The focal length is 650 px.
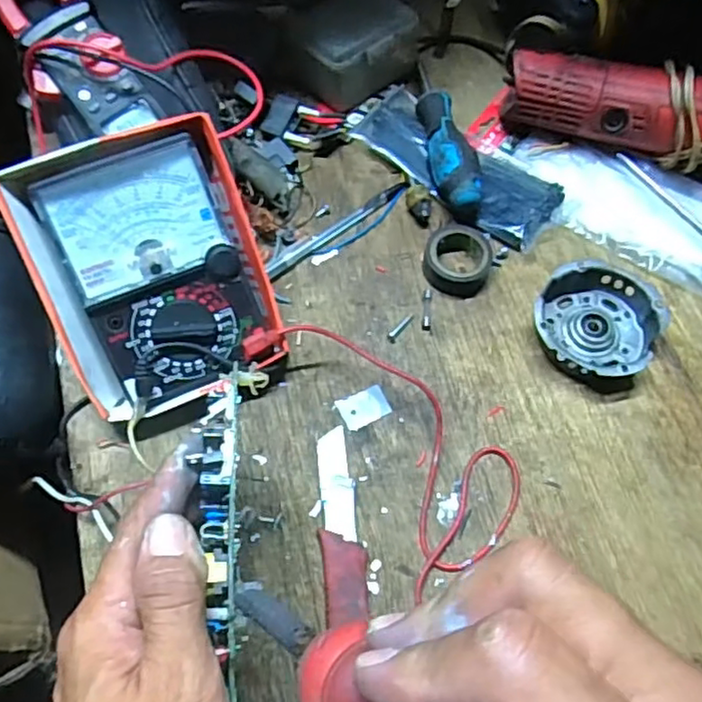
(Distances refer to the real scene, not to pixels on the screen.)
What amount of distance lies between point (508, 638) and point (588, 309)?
0.369 metres

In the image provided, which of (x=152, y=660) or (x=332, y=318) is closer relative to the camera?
(x=152, y=660)

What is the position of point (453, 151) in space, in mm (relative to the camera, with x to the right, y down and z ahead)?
(78, -152, 490)

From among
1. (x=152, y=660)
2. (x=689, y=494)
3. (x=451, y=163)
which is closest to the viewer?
(x=152, y=660)

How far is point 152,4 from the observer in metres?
0.446

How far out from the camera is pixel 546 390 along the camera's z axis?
1.465ft

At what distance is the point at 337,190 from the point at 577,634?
16.48 inches

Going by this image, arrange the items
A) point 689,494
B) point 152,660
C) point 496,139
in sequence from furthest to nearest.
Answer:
point 496,139, point 689,494, point 152,660

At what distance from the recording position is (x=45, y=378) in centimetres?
43.5

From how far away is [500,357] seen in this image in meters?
0.457

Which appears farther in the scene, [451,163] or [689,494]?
[451,163]

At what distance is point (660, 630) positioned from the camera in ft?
1.266

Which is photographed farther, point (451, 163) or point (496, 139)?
point (496, 139)

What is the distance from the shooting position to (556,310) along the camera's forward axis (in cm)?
47.0

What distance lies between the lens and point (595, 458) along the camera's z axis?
1.399ft

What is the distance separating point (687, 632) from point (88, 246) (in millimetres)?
422

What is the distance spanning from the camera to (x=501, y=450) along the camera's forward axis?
0.422 meters

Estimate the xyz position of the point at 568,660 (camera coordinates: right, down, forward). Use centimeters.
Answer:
(4.6, 6.6, 13.8)

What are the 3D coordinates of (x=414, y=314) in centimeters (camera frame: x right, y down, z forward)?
(4.6, -2.7, 46.9)

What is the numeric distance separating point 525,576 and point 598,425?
309 mm

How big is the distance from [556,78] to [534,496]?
311 millimetres

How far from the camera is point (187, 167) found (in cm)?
38.6

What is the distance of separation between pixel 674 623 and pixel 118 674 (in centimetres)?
32.1
